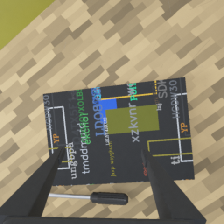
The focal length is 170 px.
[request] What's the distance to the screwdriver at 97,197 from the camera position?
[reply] 8.3 inches
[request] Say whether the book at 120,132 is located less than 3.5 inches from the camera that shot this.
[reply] No
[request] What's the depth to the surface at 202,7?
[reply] 8.1 inches
